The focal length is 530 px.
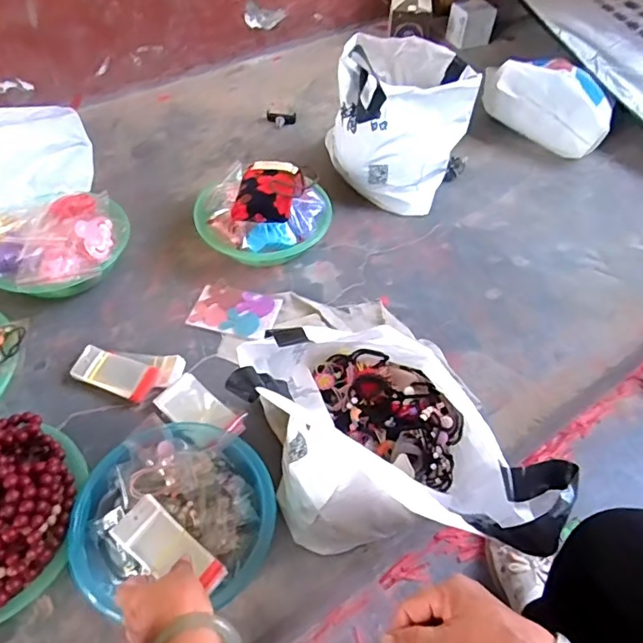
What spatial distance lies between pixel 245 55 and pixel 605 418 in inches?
50.44

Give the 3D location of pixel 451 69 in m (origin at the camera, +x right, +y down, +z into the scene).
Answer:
(0.281, -0.546, 1.147)

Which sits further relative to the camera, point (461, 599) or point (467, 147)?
point (467, 147)

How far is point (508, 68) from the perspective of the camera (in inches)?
46.84

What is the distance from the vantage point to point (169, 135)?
4.085 ft

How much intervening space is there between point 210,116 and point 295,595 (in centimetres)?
110.0

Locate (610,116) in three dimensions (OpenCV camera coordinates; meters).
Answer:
(0.680, -0.481, 1.243)

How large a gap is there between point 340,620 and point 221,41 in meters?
1.373

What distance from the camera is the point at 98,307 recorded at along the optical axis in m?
0.887

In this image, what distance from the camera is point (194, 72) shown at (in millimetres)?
1410

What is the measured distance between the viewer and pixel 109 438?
730mm

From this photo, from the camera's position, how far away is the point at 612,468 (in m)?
0.948

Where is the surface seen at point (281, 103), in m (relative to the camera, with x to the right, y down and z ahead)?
(-0.101, -0.554, 1.348)

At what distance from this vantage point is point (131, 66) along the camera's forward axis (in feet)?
4.277

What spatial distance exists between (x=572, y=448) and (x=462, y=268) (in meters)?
0.386

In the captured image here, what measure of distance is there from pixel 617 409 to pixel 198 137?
42.04 inches

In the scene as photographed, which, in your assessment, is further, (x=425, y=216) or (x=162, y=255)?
(x=425, y=216)

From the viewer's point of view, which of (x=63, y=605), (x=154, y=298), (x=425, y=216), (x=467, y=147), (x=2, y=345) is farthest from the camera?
(x=467, y=147)

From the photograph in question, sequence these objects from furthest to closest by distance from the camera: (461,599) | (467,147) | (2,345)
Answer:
(467,147), (2,345), (461,599)

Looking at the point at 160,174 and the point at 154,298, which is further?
the point at 160,174

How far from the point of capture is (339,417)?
0.683m

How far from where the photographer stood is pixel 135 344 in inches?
33.22

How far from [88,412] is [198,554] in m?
0.297
